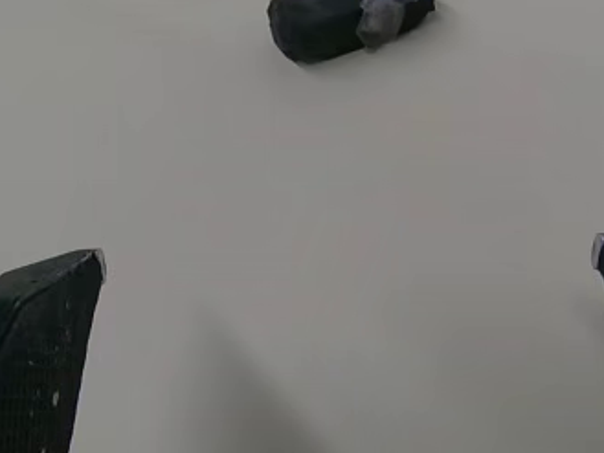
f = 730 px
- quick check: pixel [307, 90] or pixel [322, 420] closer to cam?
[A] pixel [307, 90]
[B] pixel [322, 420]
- B
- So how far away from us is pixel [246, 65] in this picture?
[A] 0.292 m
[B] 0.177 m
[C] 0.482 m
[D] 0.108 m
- B
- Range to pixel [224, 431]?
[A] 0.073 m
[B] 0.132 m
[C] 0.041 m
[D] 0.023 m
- B
